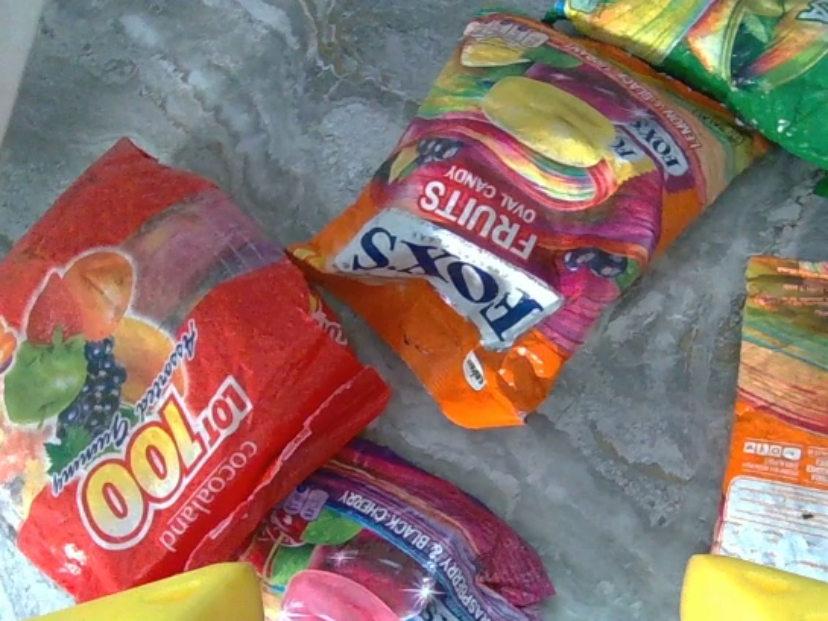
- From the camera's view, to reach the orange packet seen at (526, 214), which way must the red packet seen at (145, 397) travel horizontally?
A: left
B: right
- B: right
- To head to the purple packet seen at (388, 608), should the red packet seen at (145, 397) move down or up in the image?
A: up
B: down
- B: down
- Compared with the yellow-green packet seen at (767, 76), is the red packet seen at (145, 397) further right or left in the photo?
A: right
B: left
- B: left
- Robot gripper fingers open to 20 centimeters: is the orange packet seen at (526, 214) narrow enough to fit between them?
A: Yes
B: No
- A: Yes
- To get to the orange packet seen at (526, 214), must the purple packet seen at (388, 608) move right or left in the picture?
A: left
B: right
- B: right
